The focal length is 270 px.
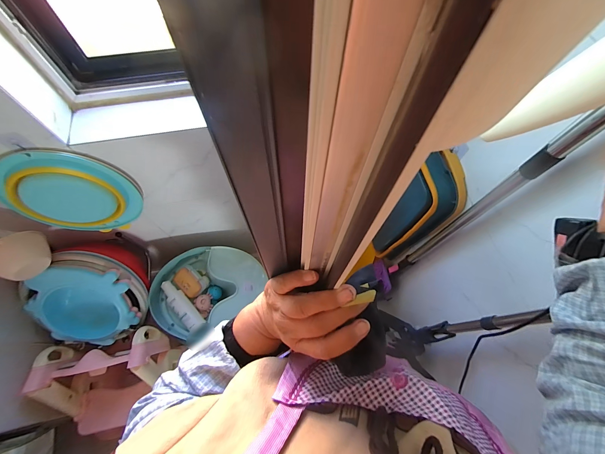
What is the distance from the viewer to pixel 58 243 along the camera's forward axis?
0.886 meters

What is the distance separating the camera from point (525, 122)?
0.384 ft

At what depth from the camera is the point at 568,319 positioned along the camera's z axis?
0.267m

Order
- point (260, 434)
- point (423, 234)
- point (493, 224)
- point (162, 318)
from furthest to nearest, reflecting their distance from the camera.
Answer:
point (162, 318) → point (423, 234) → point (493, 224) → point (260, 434)

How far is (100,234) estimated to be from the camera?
96.9 cm

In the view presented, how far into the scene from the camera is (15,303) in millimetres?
868

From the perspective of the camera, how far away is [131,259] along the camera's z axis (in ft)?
3.583

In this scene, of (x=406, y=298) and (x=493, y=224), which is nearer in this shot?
(x=493, y=224)

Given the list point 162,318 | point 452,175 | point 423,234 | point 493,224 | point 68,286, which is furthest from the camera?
point 162,318

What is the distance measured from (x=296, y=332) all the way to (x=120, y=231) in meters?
1.000

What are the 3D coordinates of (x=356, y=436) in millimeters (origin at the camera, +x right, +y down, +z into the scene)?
(48, 185, 239)

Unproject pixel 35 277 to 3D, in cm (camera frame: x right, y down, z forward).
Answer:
(-81.4, 15.5, 82.4)

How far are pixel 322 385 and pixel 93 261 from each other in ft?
3.030

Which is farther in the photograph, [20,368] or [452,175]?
[20,368]

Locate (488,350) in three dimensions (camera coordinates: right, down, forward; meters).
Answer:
(0.489, 0.324, 0.710)

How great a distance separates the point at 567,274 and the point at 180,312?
3.544 feet

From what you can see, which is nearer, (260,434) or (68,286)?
(260,434)

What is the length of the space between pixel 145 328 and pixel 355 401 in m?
0.939

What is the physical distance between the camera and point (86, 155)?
2.211ft

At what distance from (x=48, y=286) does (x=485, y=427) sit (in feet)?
3.780

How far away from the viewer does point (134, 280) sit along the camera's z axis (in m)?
0.935

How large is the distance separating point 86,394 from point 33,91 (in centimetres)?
99.9

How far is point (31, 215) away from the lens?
2.491ft
